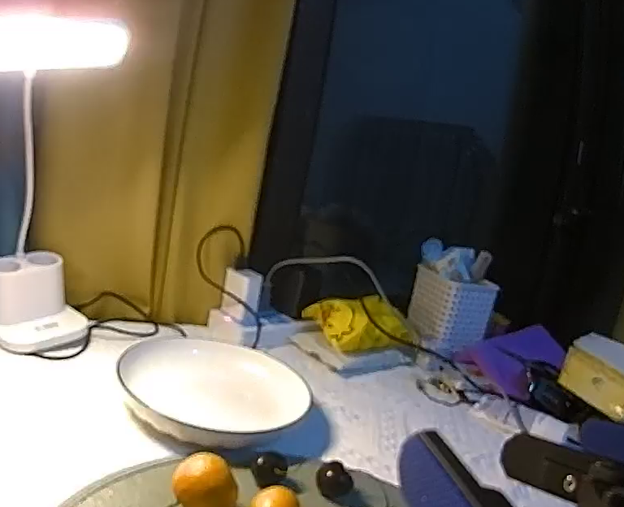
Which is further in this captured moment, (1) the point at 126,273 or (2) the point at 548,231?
(2) the point at 548,231

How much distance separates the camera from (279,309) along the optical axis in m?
0.67

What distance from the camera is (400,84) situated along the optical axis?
801 millimetres

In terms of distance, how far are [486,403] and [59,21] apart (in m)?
0.58

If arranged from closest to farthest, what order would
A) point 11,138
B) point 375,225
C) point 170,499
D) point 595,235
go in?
point 170,499 < point 11,138 < point 375,225 < point 595,235

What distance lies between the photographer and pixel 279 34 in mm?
518

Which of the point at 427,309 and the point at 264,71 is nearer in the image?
the point at 264,71

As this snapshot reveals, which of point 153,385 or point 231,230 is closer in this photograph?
point 153,385

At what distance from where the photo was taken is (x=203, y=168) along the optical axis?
0.56 m

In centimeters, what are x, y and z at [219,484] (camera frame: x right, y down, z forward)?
(-5.1, 13.9, 27.3)

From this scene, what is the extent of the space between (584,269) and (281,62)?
1.02 m

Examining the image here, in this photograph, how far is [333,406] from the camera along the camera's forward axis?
1.622 feet

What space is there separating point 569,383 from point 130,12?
65.6 cm

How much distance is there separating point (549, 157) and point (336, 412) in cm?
102.5

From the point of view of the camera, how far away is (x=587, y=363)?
21.30 inches

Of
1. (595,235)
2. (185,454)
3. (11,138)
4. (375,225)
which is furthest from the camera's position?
(595,235)

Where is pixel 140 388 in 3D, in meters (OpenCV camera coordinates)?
(-0.151, 0.121, 0.412)

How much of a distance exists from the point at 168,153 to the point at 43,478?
38.1 cm

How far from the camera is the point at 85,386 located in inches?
15.90

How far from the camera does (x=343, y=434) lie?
44.7 centimetres

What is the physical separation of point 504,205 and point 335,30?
2.095ft

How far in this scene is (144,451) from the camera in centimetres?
34.0

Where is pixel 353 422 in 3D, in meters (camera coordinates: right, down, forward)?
(0.046, 0.164, 0.471)
